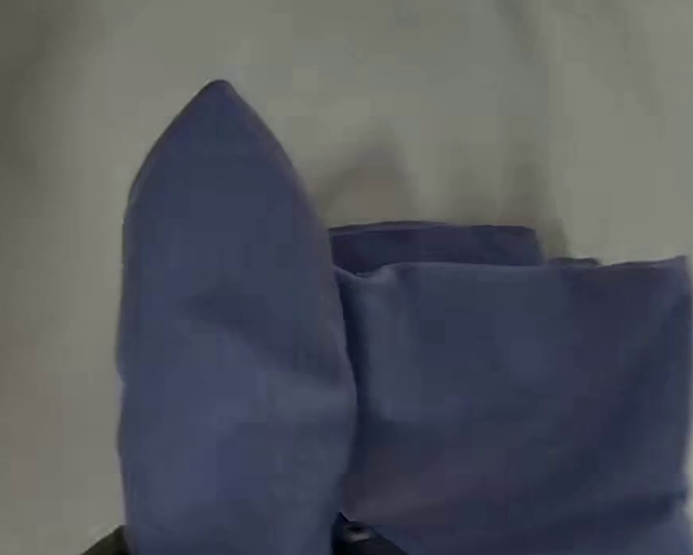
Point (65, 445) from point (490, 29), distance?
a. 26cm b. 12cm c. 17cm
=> a. 26cm
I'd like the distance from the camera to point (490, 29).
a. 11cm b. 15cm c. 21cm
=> c. 21cm
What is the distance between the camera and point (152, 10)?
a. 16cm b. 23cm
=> a. 16cm
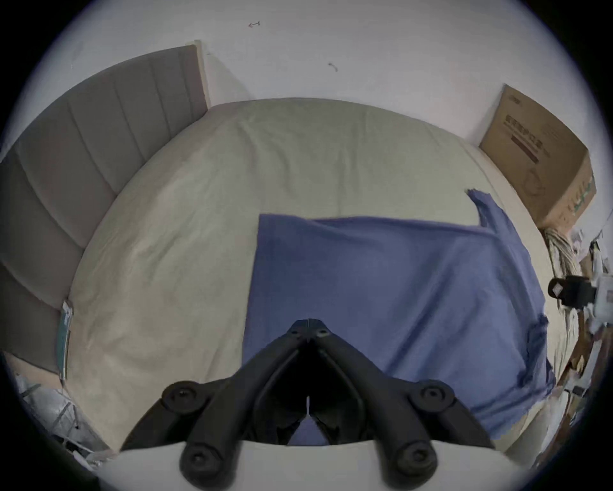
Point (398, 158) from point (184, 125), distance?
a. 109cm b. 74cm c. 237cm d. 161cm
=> b. 74cm
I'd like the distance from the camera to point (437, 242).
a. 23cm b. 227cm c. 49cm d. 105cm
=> a. 23cm
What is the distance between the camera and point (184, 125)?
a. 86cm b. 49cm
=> b. 49cm
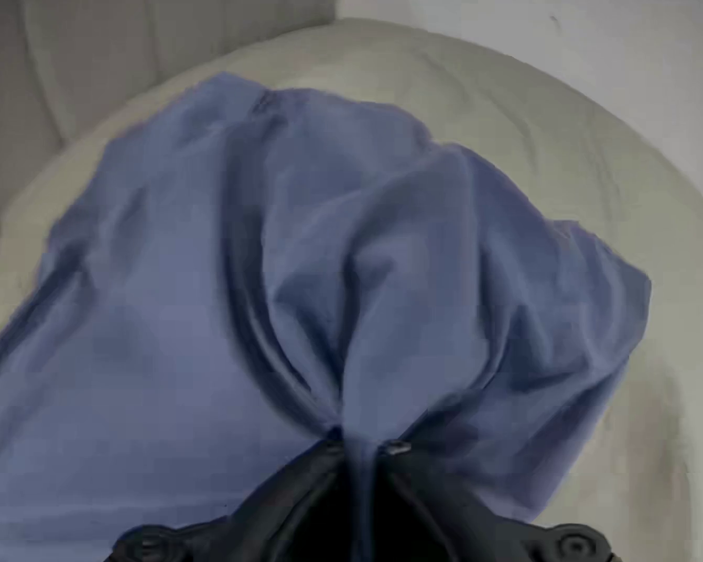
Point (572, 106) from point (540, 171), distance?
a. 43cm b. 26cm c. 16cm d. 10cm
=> a. 43cm
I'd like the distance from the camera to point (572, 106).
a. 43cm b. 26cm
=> a. 43cm
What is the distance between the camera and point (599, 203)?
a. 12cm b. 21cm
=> b. 21cm
